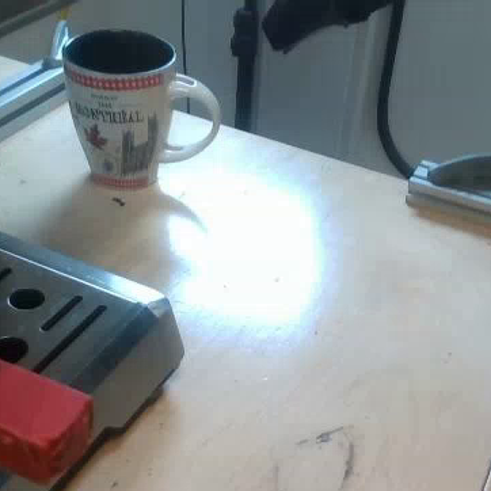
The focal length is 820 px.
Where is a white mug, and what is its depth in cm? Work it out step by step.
Location: (125, 82)
Opposite edges: (75, 123), (199, 82)
Span in the image = √((199 - 75)² + (123 - 82)²) = 131 px
Actual span ≈ 9.7 cm
Distance from the camera = focal length · actual span / span in the image = 820 · 9.7 / 131 = 60.7 cm
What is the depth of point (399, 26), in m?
1.403
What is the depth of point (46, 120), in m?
0.722
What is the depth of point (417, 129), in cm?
151.2
